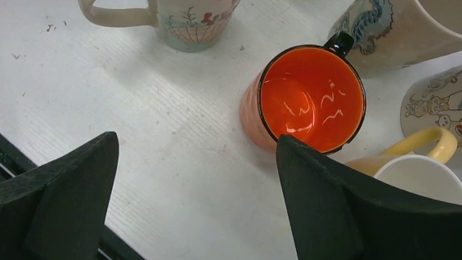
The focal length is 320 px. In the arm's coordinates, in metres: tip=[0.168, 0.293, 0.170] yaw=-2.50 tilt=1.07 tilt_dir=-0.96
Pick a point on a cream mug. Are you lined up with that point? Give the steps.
Cream mug: pixel (407, 20)
Going straight down, the gripper lands at: (188, 153)
Offset right in the image ≈ 0.151 m
Offset up in the image ≈ 0.090 m
Image right, in the arm's axes = (cos(yaw), sin(yaw)) = (cos(-2.50), sin(-2.50)) = (-0.801, -0.598)
Image up, in the arm's axes = (-sin(yaw), cos(yaw)) = (0.598, -0.801)
Move = offset right * image right + offset up * image up = 0.151 * (-0.801, -0.598) + 0.090 * (0.598, -0.801) = (-0.067, -0.162) m
Target = tip + move = (0.168, 0.293) + (-0.067, -0.162) = (0.101, 0.131) m
Distance to move = sqrt((-0.067)^2 + (-0.162)^2) = 0.175 m
Lined up (within 0.02 m)? 0.175 >= 0.02, so no
